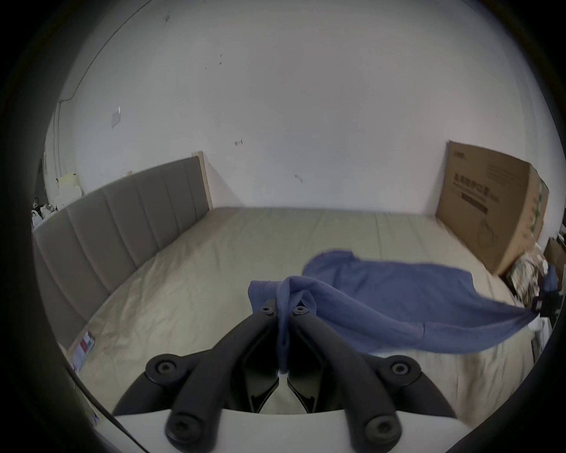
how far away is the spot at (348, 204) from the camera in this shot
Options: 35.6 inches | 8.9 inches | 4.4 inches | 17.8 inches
35.6 inches
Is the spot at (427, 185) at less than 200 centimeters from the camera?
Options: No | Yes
Yes
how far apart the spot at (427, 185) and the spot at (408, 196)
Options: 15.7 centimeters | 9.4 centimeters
15.7 centimeters
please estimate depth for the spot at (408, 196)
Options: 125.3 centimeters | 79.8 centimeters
79.8 centimeters
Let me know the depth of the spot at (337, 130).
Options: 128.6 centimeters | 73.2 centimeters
73.2 centimeters
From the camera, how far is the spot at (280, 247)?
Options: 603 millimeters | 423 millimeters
603 millimeters
